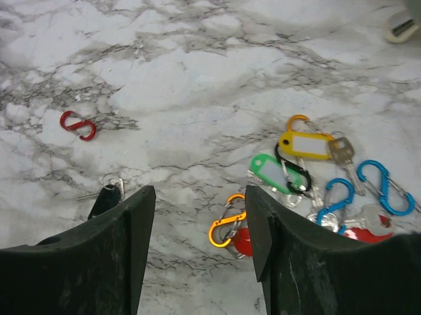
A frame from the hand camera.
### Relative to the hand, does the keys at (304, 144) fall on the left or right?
Right

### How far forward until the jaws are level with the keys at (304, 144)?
Roughly 70 mm

